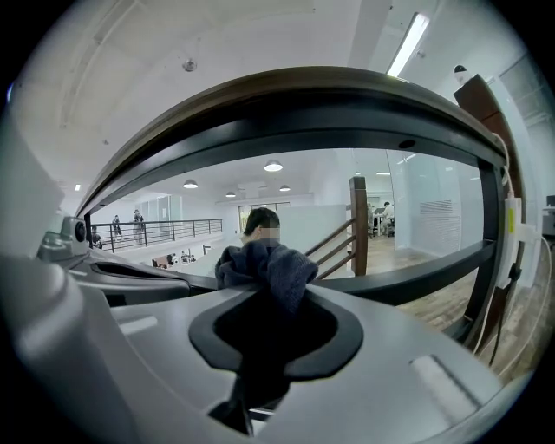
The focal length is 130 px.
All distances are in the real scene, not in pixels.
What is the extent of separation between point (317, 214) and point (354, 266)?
30.27 inches

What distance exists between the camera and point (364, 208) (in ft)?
4.276

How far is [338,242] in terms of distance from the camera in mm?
1458

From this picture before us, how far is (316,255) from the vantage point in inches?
58.60

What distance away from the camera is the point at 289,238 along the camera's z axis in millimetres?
1560

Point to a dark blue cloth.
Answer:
(268,270)

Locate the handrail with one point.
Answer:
(286, 95)

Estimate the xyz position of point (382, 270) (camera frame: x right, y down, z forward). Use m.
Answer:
(1.475, 0.751, 1.521)

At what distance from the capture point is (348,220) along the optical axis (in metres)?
1.416

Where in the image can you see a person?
(262, 224)

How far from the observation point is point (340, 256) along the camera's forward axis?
1.459 m

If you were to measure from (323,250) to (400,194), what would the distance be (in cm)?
238.0

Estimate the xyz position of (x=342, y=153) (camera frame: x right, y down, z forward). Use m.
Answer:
(1.258, -1.325, 2.358)

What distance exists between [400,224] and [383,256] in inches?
34.67

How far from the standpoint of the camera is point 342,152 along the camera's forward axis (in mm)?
2357

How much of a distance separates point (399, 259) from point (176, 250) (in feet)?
22.899

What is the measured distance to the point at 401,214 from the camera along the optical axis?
222.3 cm
